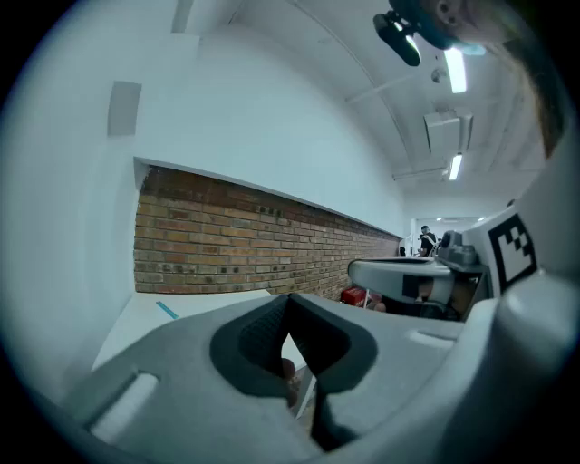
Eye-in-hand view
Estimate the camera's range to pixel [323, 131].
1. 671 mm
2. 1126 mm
2. 1126 mm
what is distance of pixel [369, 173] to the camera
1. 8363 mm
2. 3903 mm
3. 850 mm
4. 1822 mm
4. 1822 mm
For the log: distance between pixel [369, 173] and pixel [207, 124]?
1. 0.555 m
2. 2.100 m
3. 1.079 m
2. 2.100 m
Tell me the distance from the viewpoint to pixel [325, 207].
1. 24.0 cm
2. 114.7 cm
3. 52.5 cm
2. 114.7 cm
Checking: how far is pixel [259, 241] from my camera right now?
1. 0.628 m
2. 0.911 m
2. 0.911 m
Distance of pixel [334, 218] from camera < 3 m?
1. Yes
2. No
1. Yes
